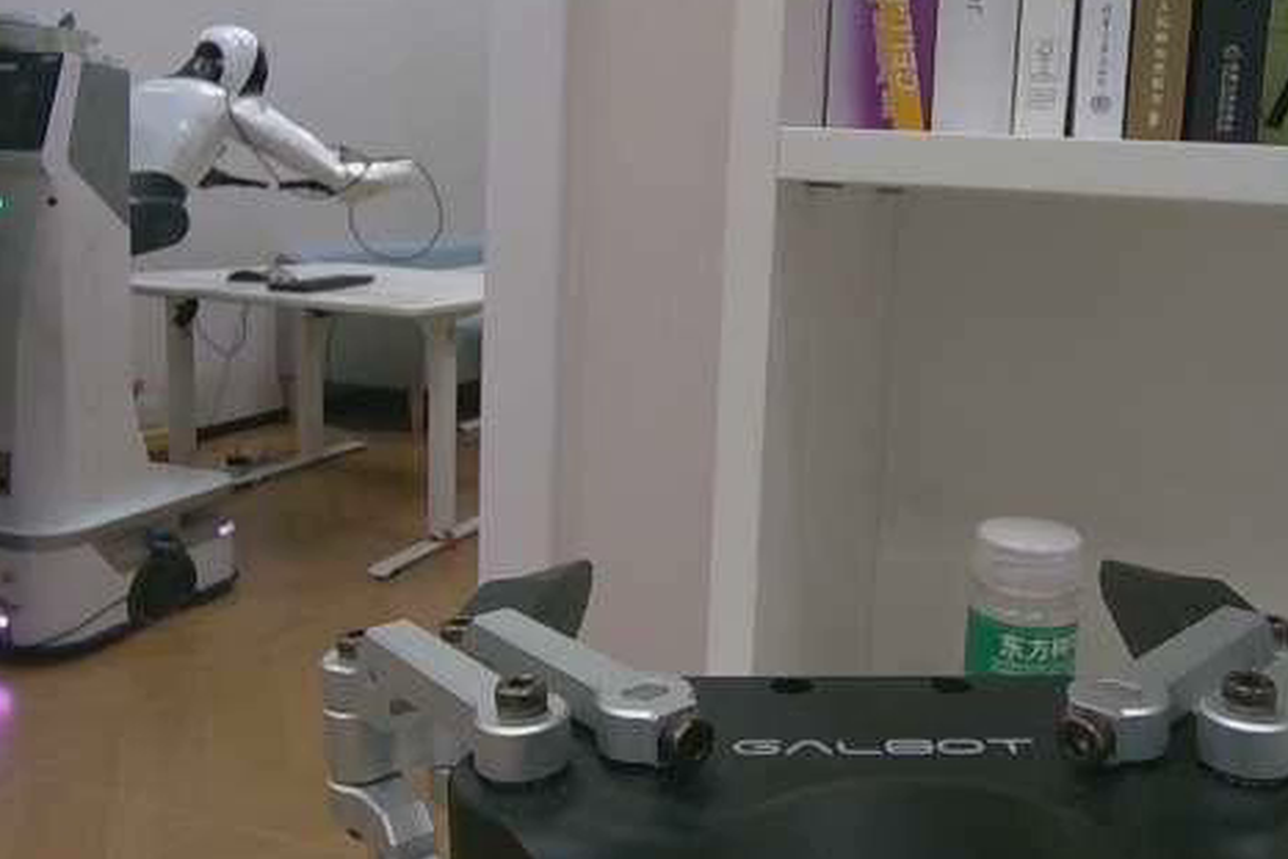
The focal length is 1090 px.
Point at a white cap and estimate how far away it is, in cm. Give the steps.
Pixel: (1024, 553)
Opposite edges: (974, 556), (1082, 556)
Size in pixels = 1082 − 974 = 108 px
Actual size ≈ 3.9 cm
Distance from the camera = focal length × actual size / size in pixels = 1090 × 3.9 / 108 = 39.4 cm
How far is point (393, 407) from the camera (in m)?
4.400
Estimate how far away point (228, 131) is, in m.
2.644
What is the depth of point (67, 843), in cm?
167.2
